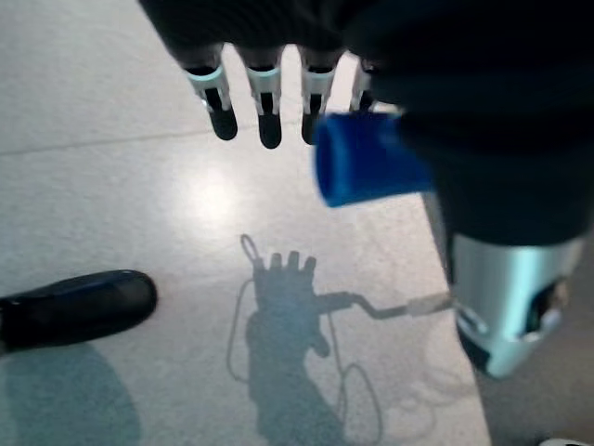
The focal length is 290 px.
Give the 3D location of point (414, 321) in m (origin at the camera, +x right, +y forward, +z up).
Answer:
(0.165, 0.431, -0.124)

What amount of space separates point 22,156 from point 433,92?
0.49m

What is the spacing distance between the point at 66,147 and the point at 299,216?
1.022 feet

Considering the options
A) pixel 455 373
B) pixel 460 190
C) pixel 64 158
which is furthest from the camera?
pixel 455 373

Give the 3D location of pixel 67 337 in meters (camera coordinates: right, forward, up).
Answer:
(-0.257, 0.319, -0.109)

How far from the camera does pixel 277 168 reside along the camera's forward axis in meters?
0.42

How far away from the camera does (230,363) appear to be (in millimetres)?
366

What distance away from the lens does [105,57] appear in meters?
0.41

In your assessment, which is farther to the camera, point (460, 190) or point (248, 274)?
point (248, 274)

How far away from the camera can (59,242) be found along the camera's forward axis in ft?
1.15

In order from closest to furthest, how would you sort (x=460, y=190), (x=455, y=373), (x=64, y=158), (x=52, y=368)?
1. (x=460, y=190)
2. (x=52, y=368)
3. (x=64, y=158)
4. (x=455, y=373)

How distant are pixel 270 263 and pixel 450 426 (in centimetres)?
34.6

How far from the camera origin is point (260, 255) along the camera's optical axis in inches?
15.62

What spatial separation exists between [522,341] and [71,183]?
1.519ft

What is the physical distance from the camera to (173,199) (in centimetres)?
38.7

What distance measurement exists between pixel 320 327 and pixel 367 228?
0.16 metres

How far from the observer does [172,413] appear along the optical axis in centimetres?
34.5

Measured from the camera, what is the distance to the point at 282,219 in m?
0.41

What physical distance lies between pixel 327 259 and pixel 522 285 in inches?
13.40

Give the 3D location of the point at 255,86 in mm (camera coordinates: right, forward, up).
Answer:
(-22, 140, 73)

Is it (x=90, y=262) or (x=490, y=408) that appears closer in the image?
(x=90, y=262)

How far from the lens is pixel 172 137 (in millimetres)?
402
